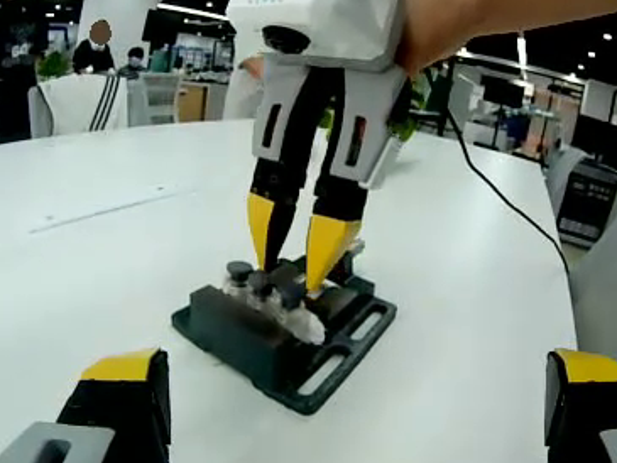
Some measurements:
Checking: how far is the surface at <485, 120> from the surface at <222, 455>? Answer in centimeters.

492.6cm

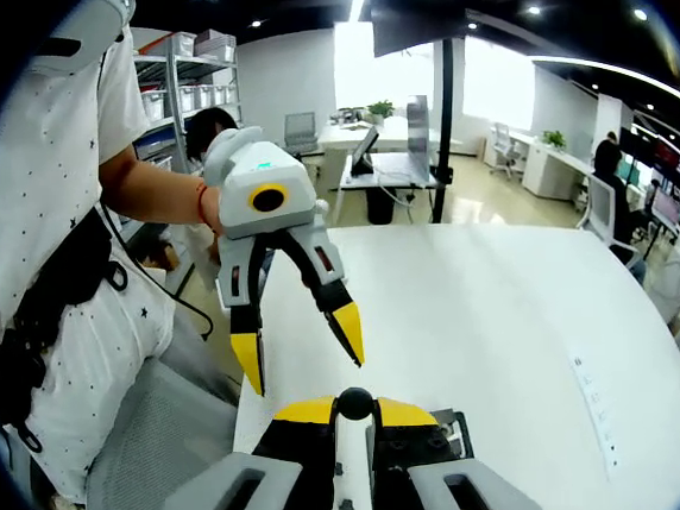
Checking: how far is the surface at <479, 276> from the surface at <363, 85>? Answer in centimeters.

348.5cm

